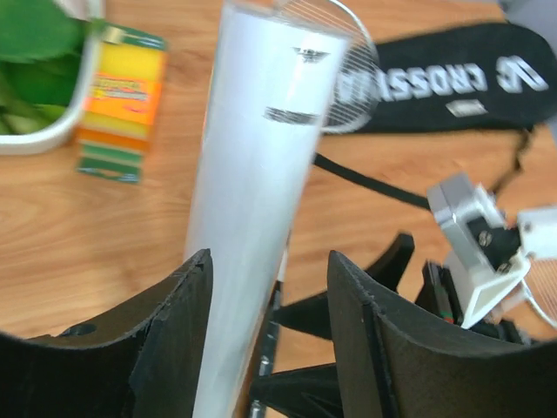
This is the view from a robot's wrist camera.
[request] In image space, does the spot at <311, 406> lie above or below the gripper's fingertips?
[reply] Below.
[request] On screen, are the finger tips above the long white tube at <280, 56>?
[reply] No.
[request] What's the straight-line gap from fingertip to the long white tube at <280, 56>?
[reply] 8.7cm.
